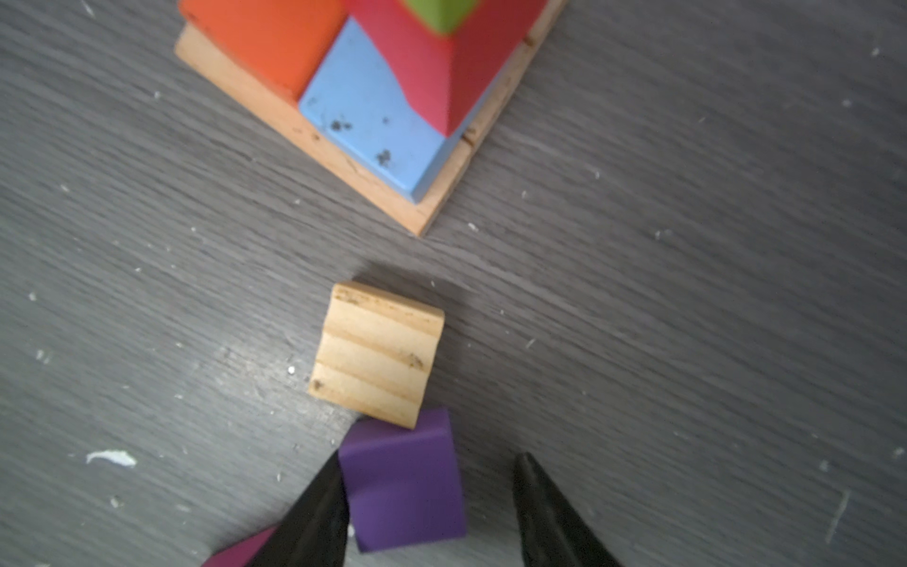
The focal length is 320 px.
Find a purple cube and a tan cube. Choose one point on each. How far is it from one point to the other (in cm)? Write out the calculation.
Purple cube: pixel (398, 465), depth ≈ 8.3 cm
Tan cube: pixel (382, 329), depth ≈ 8.2 cm
Gap in the image plane ≈ 3.4 cm
Depth gap = 8.3 - 8.2 = 0.1 cm
Straight-line distance = sqrt(gap in the image plane^2 + depth gap^2) = sqrt(3.4^2 + 0.1^2) = 3.4 cm
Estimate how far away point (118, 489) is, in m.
0.10
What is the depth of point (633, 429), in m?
0.10
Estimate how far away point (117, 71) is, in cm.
9.4
